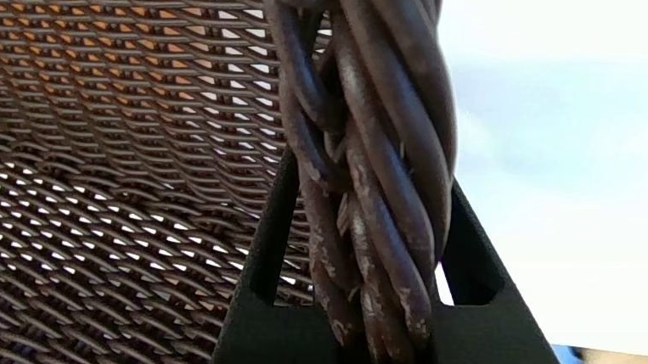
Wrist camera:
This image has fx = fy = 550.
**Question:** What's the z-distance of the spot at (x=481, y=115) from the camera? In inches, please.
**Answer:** 16.2 in

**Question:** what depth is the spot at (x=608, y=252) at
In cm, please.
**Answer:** 40.4 cm

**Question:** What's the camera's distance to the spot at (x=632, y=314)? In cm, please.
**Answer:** 40.8 cm

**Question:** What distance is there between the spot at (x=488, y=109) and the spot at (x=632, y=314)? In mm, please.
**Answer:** 181 mm

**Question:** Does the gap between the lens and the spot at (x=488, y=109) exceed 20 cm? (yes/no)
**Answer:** yes

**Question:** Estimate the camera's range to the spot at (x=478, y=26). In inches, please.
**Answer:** 15.5 in

